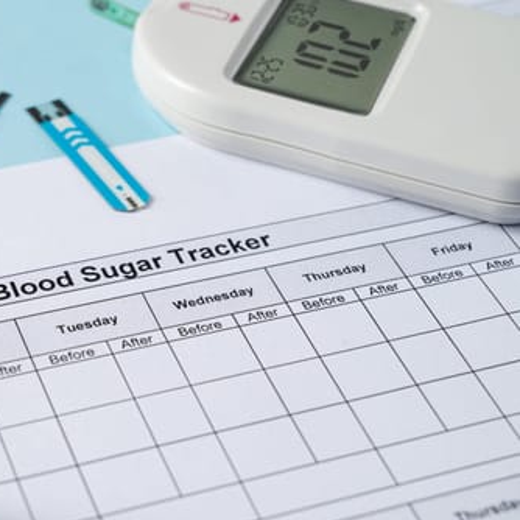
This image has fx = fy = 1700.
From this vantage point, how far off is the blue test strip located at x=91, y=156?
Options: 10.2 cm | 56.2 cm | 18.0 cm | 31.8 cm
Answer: 31.8 cm
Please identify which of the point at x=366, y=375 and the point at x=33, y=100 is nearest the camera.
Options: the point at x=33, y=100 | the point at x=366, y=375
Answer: the point at x=366, y=375
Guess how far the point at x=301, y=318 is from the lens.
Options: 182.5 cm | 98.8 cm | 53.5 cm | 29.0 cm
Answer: 29.0 cm
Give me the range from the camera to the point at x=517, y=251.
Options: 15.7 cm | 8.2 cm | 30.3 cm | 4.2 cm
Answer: 30.3 cm
